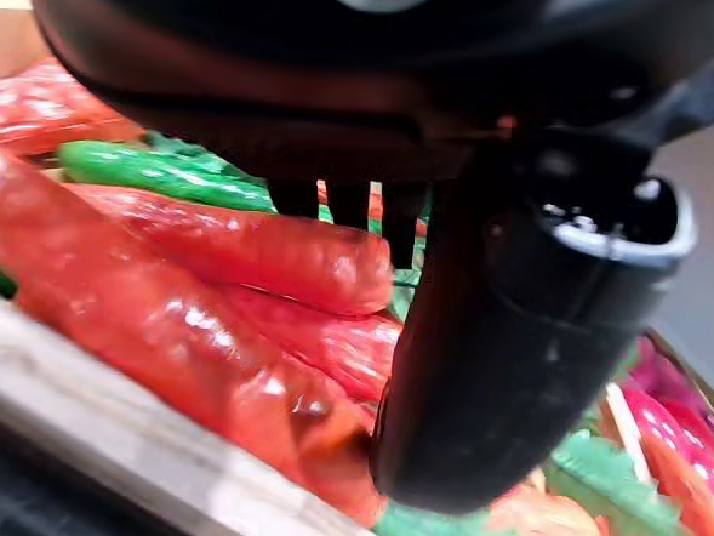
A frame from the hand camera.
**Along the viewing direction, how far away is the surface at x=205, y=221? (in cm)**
About 14.0 centimetres.

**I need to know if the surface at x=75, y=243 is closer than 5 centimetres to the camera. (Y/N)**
N

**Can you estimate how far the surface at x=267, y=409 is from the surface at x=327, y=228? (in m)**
I'd say 0.065 metres.

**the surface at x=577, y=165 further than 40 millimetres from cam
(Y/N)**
Y

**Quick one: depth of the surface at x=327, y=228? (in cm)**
About 13.6 centimetres.

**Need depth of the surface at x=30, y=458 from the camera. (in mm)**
I'd say 79 millimetres.

